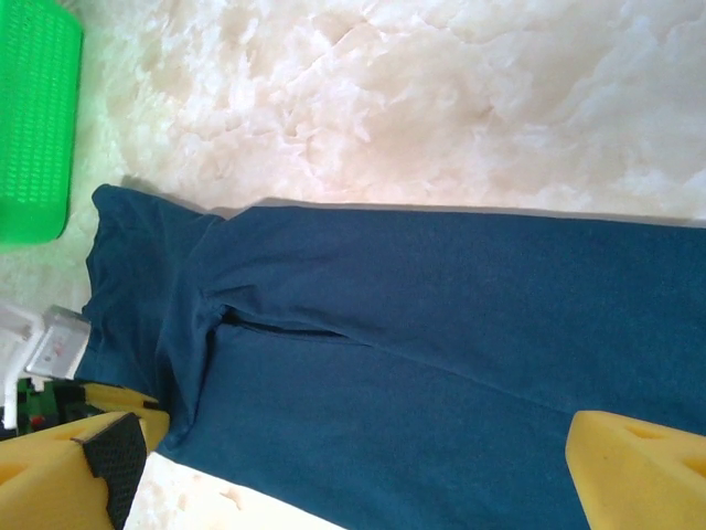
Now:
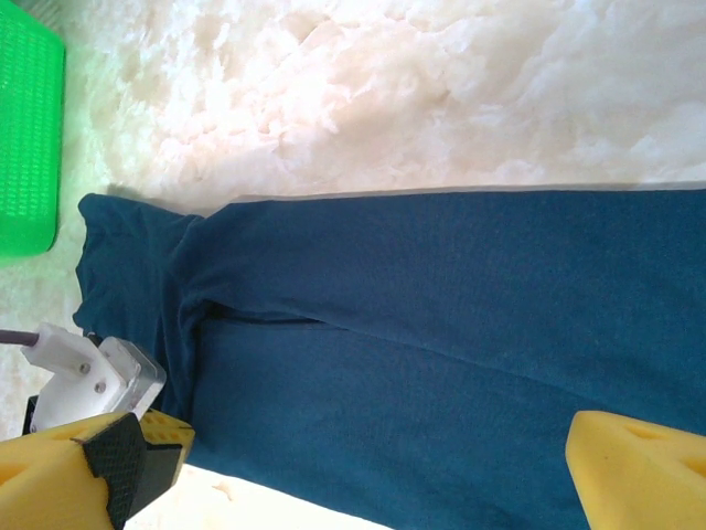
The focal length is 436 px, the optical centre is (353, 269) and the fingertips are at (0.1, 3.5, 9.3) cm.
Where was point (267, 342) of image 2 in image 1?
[285, 353]
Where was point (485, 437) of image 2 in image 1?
[514, 469]
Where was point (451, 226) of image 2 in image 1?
[488, 248]
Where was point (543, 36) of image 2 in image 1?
[596, 57]
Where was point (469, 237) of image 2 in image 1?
[506, 261]
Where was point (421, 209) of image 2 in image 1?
[456, 227]
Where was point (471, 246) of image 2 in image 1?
[508, 270]
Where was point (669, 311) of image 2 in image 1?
out of view
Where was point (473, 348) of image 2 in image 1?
[505, 376]
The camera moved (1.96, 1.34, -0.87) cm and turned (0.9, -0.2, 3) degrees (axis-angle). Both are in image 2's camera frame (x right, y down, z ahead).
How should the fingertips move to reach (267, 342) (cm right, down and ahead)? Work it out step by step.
Same point in image 1: (285, 353)
Lens distortion: small
Without the rotation = (285, 353) rotated by (-0.9, 0.2, -3) degrees = (291, 363)
Disparity in x = 291 - 267 = 24 px
Pixels from centre = 291 - 353 = -62 px
Depth = (focal length * move right - pixels from centre * move ahead) / disparity = (436 * 1.96 - (-62) * (-0.87)) / 24 = (854.56 - 53.94) / 24 = 800.62 / 24 = 33.4 cm
Right of the camera = (x - centre x) * depth / focal length = (267 - 353) * 33.4 / 436 = -6.6 cm
Down from the camera = (y - centre y) * depth / focal length = (342 - 269) * 33.4 / 436 = 5.6 cm
Offset = (right, down, depth) - fingertips = (-6.6, 5.6, 33.4) - (0.1, 3.5, 9.3) = (-6.7, 2.1, 24.1) cm
Between the fingers? no
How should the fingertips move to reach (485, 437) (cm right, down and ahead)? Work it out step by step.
Same point in image 1: (514, 469)
Lens distortion: small
Without the rotation = (514, 469) rotated by (-0.9, 0.2, -3) degrees = (527, 469)
Disparity in x = 527 - 485 = 42 px
Pixels from centre = 527 - 353 = 174 px
Depth = (focal length * move right - pixels from centre * move ahead) / disparity = (436 * 1.96 - 174 * (-0.87)) / 42 = (854.56 - (-151.38)) / 42 = 1005.94 / 42 = 24.0 cm
Right of the camera = (x - centre x) * depth / focal length = (485 - 353) * 24.0 / 436 = 7.3 cm
Down from the camera = (y - centre y) * depth / focal length = (437 - 269) * 24.0 / 436 = 9.2 cm
Offset = (right, down, depth) - fingertips = (7.3, 9.2, 24.0) - (0.1, 3.5, 9.3) = (7.2, 5.7, 14.7) cm
Between the fingers? no
